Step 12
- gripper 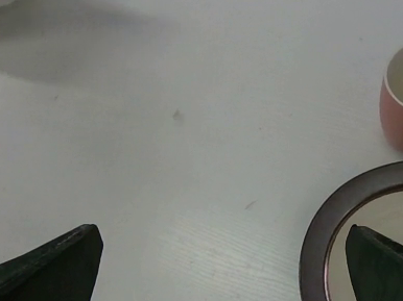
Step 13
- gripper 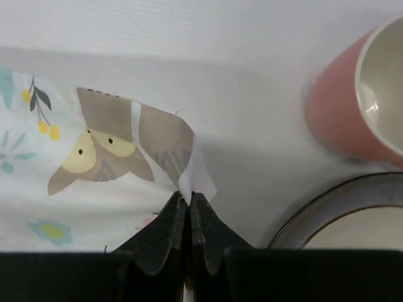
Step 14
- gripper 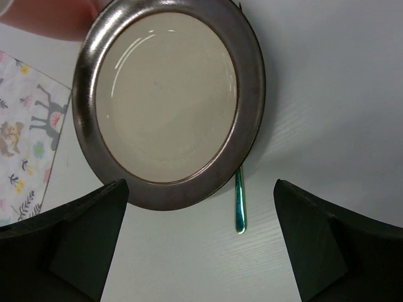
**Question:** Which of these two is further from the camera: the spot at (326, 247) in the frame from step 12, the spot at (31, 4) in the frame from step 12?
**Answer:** the spot at (31, 4) in the frame from step 12

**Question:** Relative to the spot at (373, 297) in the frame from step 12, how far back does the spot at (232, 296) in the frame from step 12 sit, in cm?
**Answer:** 29.1 cm

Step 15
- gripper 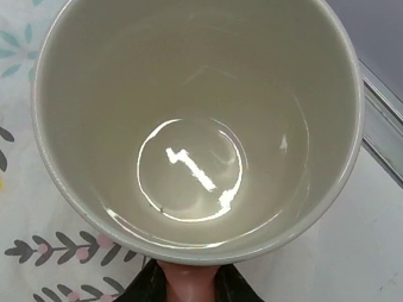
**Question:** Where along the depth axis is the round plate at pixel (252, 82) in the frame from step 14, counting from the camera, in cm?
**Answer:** 20.4 cm

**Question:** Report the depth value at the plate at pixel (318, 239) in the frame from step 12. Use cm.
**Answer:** 38.3 cm

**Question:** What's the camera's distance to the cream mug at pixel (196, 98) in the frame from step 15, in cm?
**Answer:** 15.0 cm

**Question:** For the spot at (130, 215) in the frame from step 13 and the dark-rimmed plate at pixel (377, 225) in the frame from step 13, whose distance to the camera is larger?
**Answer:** the dark-rimmed plate at pixel (377, 225) in the frame from step 13

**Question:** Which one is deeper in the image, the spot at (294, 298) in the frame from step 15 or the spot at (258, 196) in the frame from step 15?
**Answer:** the spot at (294, 298) in the frame from step 15

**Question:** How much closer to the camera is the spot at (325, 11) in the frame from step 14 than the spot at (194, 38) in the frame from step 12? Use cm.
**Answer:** 36.9 cm

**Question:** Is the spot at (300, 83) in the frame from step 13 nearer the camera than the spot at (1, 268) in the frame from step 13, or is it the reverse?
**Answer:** the spot at (1, 268) in the frame from step 13

